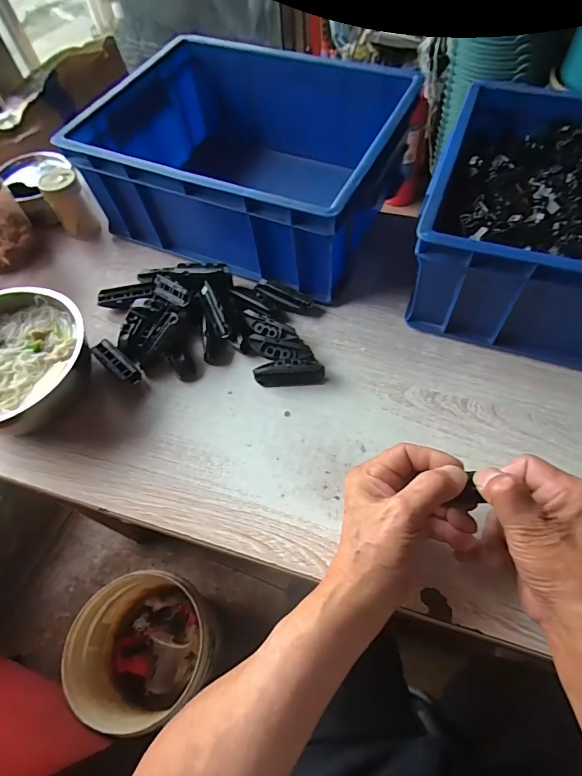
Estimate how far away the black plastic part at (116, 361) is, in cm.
45.4
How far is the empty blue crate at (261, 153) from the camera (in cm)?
52.7
